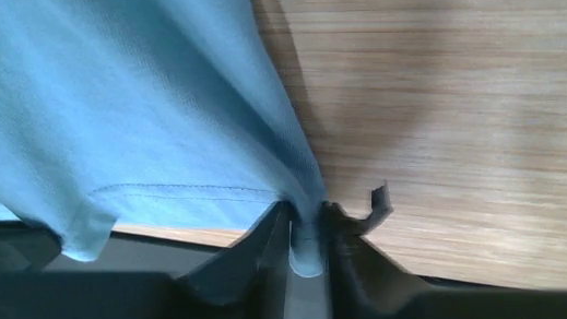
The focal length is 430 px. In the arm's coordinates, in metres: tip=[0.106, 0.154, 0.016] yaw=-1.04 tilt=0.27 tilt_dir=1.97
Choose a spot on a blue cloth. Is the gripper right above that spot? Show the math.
Blue cloth: pixel (126, 99)
Going straight down, the gripper lands at: (305, 210)
Offset right in the image ≈ -0.061 m
Offset up in the image ≈ 0.033 m
Image right, in the arm's axes = (cos(yaw), sin(yaw)) = (cos(-1.04), sin(-1.04)) = (0.506, -0.862)
Image up, in the arm's axes = (-sin(yaw), cos(yaw)) = (0.862, 0.506)
Move = offset right · image right + offset up · image up = -0.061 · (0.506, -0.862) + 0.033 · (0.862, 0.506) = (-0.002, 0.069) m
Goal = tip + move = (0.106, 0.154) + (-0.002, 0.069) = (0.104, 0.223) m
Length of the move = √((-0.002)² + 0.069²) = 0.069 m
Lined up (within 0.02 m)? 0.069 ≥ 0.02, so no
